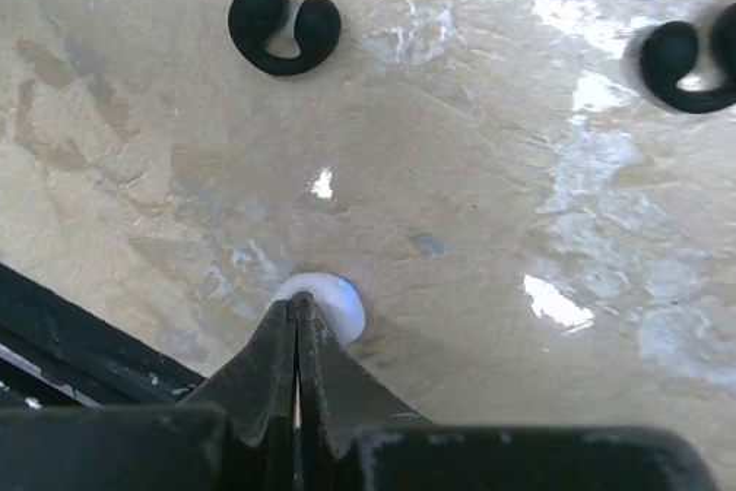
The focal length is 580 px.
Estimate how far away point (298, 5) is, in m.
0.14
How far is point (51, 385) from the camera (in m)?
0.20
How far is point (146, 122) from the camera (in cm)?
16.2
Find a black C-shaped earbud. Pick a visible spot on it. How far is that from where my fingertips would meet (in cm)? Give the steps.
Where the fingertips would meet: at (298, 315), depth ≈ 14.9 cm
Black C-shaped earbud: at (257, 13), depth ≈ 13.6 cm
Forward = object depth - fingertip depth = 13.6 - 14.9 = -1.3 cm
Right of the fingertips ≈ -1.0 cm
Down from the fingertips ≈ -7.3 cm
Total distance = √(forward² + right² + down²) = √((-1.3)² + (-1.0)² + (-7.3)²) = 7.5 cm
